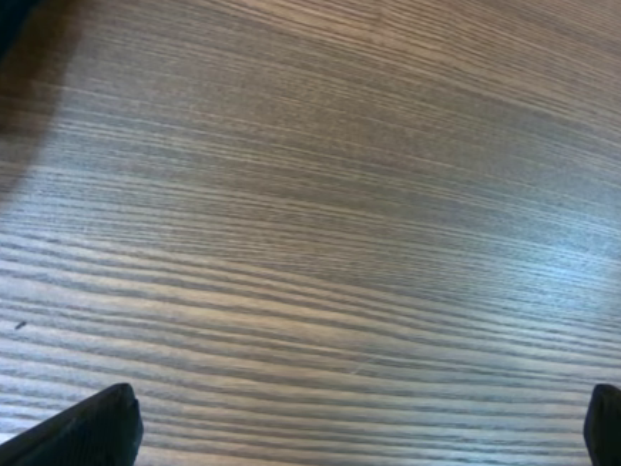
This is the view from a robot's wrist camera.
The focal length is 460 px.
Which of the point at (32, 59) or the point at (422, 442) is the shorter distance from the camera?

point at (32, 59)

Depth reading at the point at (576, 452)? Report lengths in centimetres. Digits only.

26.9

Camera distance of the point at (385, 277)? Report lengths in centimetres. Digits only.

24.4

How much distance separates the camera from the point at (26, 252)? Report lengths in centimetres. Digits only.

21.1

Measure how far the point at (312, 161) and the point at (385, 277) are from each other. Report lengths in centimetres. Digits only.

7.1

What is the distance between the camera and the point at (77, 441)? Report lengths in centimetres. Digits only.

7.9

